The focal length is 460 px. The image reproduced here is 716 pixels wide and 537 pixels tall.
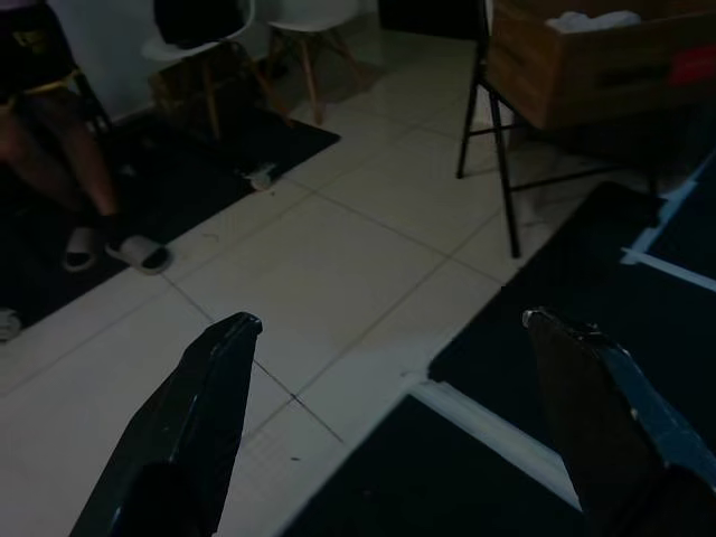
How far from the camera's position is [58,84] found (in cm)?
118.1

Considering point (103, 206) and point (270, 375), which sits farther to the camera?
point (103, 206)

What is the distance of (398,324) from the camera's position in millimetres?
1088

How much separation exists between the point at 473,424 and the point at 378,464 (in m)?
0.202

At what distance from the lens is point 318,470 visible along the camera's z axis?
2.869 ft

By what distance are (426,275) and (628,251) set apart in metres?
0.507

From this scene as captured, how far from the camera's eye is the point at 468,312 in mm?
1084

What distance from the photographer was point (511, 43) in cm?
93.2

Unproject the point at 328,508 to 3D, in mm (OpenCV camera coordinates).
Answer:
(-61, 439, 826)

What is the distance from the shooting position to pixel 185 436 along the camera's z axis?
0.223 ft

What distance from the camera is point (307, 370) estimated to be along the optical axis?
103.6 centimetres

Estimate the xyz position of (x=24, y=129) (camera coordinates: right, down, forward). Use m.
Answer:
(-0.817, -0.330, 1.108)

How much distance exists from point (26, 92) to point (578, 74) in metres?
1.267

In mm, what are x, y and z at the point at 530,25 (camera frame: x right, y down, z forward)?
(318, -453, 862)

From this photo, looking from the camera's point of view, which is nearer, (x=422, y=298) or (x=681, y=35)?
(x=681, y=35)

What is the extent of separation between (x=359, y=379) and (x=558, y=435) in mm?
934

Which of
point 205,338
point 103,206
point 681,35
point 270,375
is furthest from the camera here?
point 103,206

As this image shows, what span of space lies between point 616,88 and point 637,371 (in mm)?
967

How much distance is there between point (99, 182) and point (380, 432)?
102.3 cm

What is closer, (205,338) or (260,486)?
(205,338)

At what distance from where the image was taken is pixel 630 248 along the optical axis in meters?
1.154

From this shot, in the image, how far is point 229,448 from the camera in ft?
0.274

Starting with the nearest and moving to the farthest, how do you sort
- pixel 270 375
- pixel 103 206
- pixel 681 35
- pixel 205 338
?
1. pixel 205 338
2. pixel 681 35
3. pixel 270 375
4. pixel 103 206
